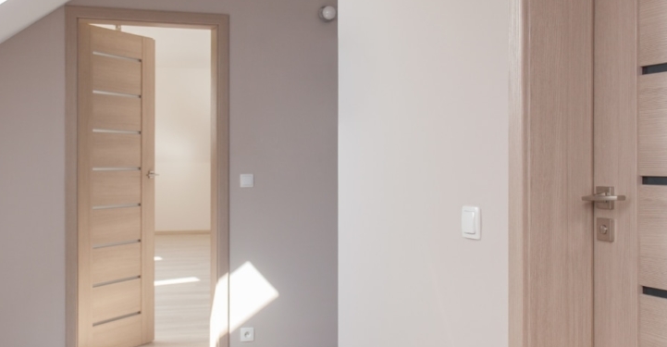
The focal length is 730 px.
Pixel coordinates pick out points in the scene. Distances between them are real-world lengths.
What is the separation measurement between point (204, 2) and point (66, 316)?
2183 millimetres

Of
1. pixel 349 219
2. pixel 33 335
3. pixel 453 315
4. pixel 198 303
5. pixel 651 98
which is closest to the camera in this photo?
pixel 651 98

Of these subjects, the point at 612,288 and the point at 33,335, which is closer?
the point at 612,288

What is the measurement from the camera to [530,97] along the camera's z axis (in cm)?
179

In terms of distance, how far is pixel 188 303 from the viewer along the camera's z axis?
6462 millimetres

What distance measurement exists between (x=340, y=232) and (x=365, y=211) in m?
0.25

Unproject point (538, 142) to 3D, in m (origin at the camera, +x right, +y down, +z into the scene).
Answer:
(0.49, -0.07, 1.80)

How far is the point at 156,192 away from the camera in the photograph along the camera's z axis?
38.2ft

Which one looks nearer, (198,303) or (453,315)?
(453,315)

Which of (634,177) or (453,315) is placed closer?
(634,177)

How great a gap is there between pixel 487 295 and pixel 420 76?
722 mm

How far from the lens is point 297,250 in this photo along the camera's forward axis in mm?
4960

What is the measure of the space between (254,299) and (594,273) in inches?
129

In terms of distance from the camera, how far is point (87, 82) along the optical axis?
15.0 feet

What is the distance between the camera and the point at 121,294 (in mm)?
4954

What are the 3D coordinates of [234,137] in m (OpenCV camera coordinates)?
(-0.65, -0.24, 4.81)

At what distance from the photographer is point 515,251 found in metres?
1.82

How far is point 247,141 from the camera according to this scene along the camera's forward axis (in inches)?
191

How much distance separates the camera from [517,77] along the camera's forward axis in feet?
5.92

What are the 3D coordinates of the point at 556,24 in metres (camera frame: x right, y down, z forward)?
(0.54, -0.36, 1.81)

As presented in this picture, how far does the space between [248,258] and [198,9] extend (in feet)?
5.47

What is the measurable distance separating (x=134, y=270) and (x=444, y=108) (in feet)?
11.6

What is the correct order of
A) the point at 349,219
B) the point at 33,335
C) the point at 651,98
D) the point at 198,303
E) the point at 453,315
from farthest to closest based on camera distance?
the point at 198,303 > the point at 33,335 > the point at 349,219 > the point at 453,315 > the point at 651,98
